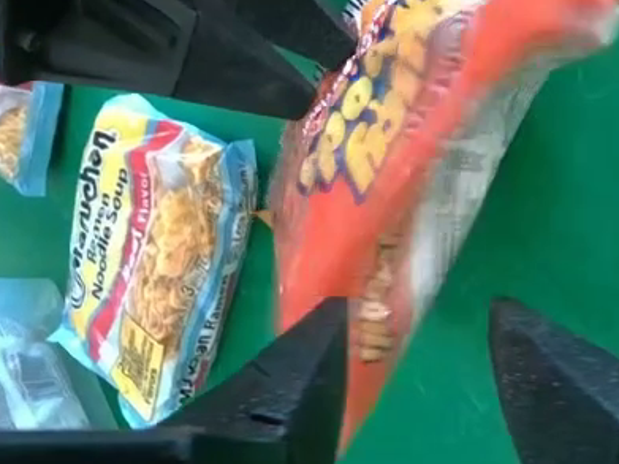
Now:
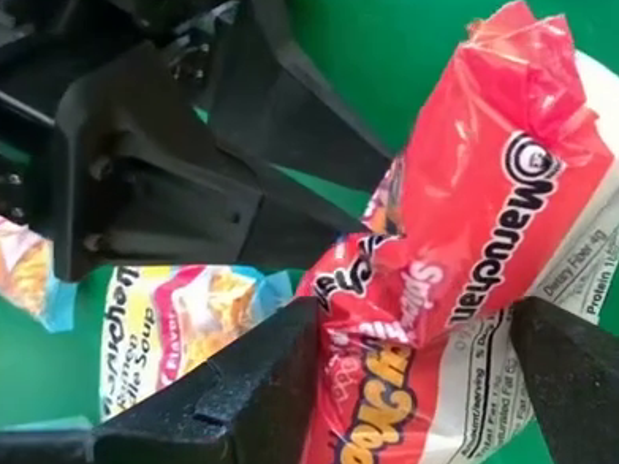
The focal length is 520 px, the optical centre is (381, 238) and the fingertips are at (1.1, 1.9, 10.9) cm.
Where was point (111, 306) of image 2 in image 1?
[86, 167]
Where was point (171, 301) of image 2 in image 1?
[145, 162]
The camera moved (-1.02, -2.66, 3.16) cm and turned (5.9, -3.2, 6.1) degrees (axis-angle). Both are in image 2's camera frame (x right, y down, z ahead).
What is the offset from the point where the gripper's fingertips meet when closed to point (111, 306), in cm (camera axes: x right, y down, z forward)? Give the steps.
Match in image 1: (86, 167)
Lens distortion: small
With the camera's turn undone = (86, 167) rotated by (-5.9, 3.2, -6.1) degrees = (122, 251)
Shift in y = 251 - 306 = -55 px
Pixels from centre = 251 - 238 = 13 px
Depth = (focal length * move down - pixels from centre * move ahead) / shift = (520 * (-2.66) - 13 * 3.16) / (-55) = (-1383.2 - 41.08) / (-55) = -1424.28 / (-55) = 25.9 cm
Right of the camera = (x - centre x) * depth / focal length = (111 - 381) * 25.9 / 520 = -13.4 cm
Down from the camera = (y - centre y) * depth / focal length = (306 - 238) * 25.9 / 520 = 3.4 cm
From the fingertips = (right, down, depth) - fingertips = (-13.4, 3.4, 25.9) - (1.1, 1.9, 10.9) = (-14.5, 1.5, 15.0) cm
Between the fingers? no
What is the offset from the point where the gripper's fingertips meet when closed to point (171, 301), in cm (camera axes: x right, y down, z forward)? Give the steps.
Match in image 1: (145, 162)
Lens distortion: small
With the camera's turn undone = (145, 162) rotated by (-5.9, 3.2, -6.1) degrees = (177, 240)
Shift in y = 240 - 301 = -61 px
Pixels from centre = 240 - 238 = 2 px
Depth = (focal length * move down - pixels from centre * move ahead) / shift = (520 * (-2.66) - 2 * 3.16) / (-61) = (-1383.2 - 6.32) / (-61) = -1389.52 / (-61) = 22.8 cm
Right of the camera = (x - centre x) * depth / focal length = (171 - 381) * 22.8 / 520 = -9.2 cm
Down from the camera = (y - centre y) * depth / focal length = (301 - 238) * 22.8 / 520 = 2.8 cm
From the fingertips = (right, down, depth) - fingertips = (-9.2, 2.8, 22.8) - (1.1, 1.9, 10.9) = (-10.3, 0.9, 11.9) cm
Between the fingers? no
